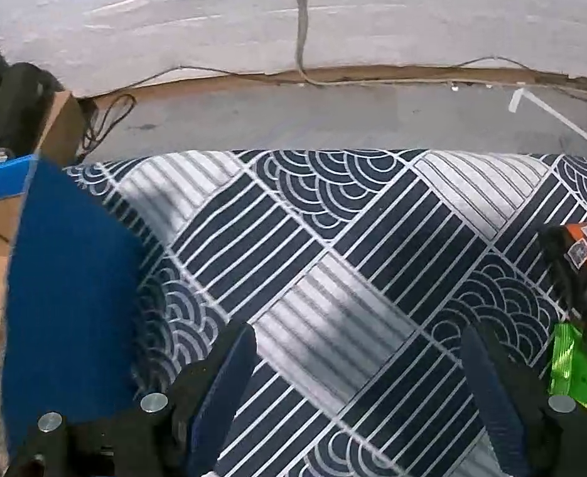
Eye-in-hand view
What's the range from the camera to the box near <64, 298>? 6.5 inches
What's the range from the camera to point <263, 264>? 9.1 inches
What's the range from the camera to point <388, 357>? 8.4 inches
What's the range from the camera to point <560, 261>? 7.8 inches
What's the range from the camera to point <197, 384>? 3.4 inches
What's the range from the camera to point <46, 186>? 6.2 inches
